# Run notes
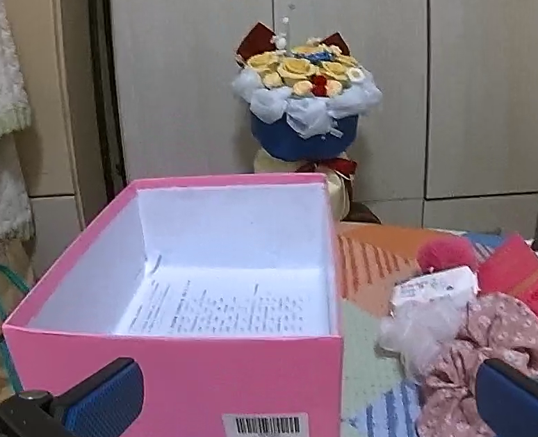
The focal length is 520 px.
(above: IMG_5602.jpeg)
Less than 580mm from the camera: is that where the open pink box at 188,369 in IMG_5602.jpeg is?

Yes.

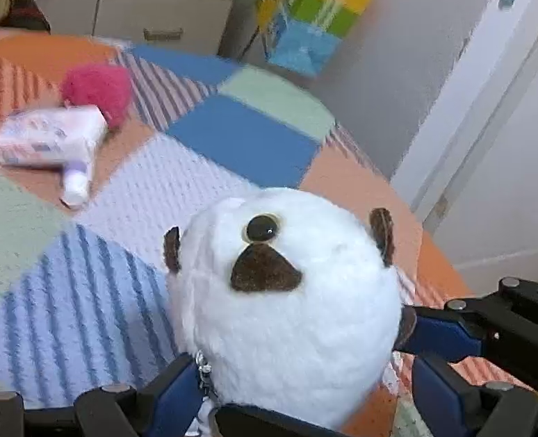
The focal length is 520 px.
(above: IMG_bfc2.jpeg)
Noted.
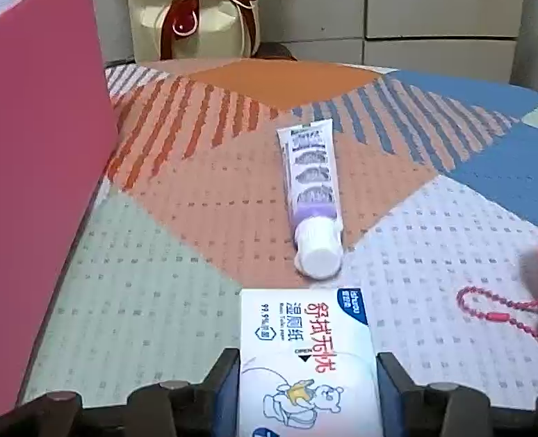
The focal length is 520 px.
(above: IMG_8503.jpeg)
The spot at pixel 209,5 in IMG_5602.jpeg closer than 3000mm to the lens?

Yes.

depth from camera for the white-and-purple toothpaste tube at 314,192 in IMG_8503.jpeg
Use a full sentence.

The white-and-purple toothpaste tube at 314,192 in IMG_8503.jpeg is at a depth of 226mm.

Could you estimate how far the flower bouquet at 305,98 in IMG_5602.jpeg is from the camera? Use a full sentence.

Judging by eye, the flower bouquet at 305,98 in IMG_5602.jpeg is 875mm from the camera.

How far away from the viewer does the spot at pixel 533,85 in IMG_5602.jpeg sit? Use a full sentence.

The estimated depth of the spot at pixel 533,85 in IMG_5602.jpeg from the camera is 1164mm.

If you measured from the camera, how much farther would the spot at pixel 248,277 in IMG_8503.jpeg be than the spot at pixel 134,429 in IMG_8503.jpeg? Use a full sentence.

The front-to-back separation from the spot at pixel 134,429 in IMG_8503.jpeg back to the spot at pixel 248,277 in IMG_8503.jpeg is 131mm.

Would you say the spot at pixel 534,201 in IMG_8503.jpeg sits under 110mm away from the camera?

No.

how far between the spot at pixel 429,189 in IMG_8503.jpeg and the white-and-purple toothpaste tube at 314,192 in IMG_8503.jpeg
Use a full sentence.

The direct distance between the spot at pixel 429,189 in IMG_8503.jpeg and the white-and-purple toothpaste tube at 314,192 in IMG_8503.jpeg works out to 67mm.

